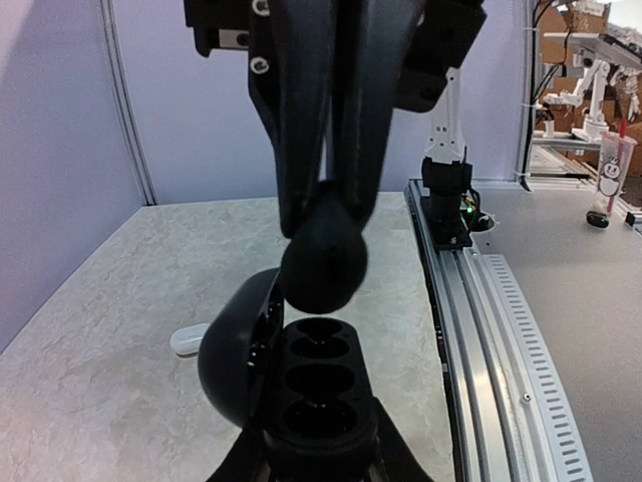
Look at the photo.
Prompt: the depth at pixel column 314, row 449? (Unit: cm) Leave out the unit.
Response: 5.4

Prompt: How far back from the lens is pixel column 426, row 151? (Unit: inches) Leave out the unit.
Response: 20.9

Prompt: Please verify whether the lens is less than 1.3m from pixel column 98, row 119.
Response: Yep.

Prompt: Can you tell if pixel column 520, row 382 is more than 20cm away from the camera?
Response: Yep.

